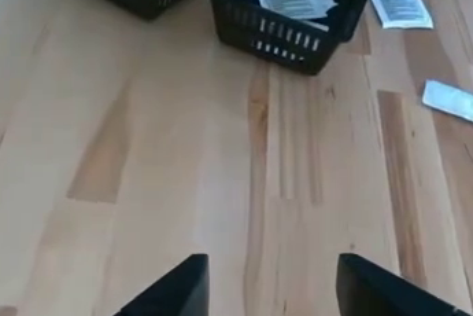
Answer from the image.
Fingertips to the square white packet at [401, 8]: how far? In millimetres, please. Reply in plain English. That's about 391mm.
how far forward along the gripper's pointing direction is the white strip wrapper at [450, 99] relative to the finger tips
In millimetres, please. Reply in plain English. Around 273mm to go.
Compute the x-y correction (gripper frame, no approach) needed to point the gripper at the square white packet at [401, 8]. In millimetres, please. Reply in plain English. It's 143mm right and 72mm up.
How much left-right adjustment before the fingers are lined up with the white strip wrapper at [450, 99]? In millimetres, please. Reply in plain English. Best guess: 164mm right.
